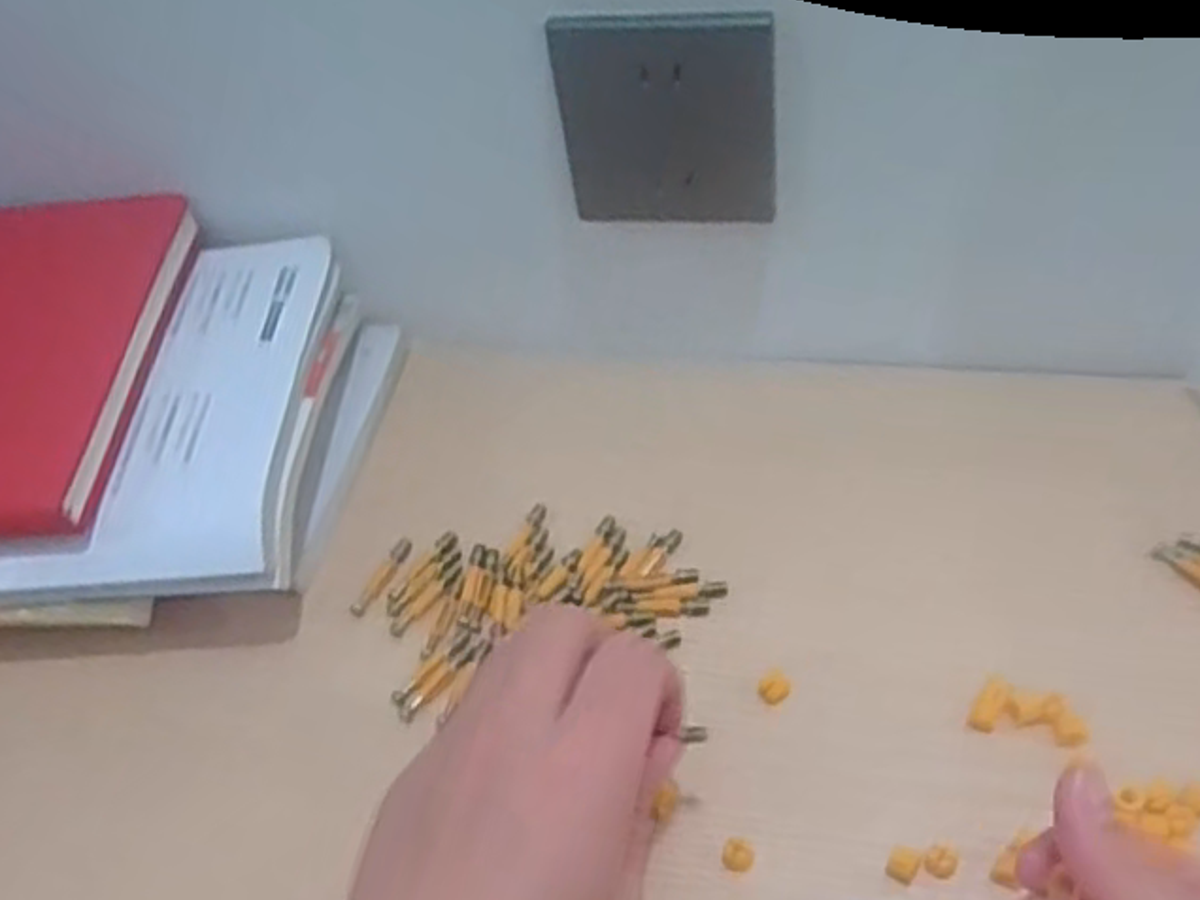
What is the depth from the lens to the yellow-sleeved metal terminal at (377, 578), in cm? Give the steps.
Edges: (410, 539), (354, 616)
True size parallel to the image plane ≈ 4.1 cm
Size in the image = √((410 - 354)² + (616 - 539)²) = 95 px
Focal length ≈ 1090 px
Depth = focal length · true size / size in the image = 1090 · 4.1 / 95 = 47.0 cm
